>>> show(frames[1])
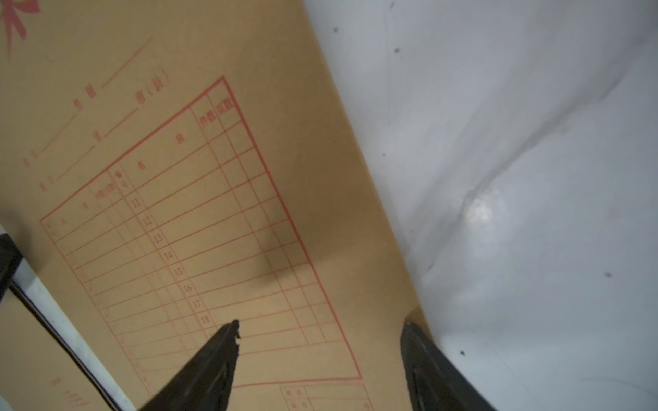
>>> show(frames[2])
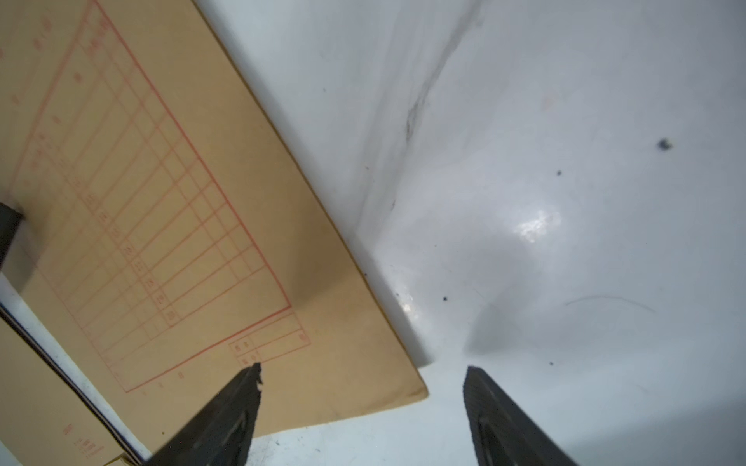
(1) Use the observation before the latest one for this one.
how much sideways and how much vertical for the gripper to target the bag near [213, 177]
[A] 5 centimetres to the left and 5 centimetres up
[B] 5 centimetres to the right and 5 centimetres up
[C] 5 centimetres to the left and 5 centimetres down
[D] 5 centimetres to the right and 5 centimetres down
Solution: A
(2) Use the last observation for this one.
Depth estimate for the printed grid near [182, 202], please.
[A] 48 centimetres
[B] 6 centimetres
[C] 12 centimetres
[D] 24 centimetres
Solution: C
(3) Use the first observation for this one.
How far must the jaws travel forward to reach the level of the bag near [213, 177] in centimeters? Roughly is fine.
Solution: 4 centimetres
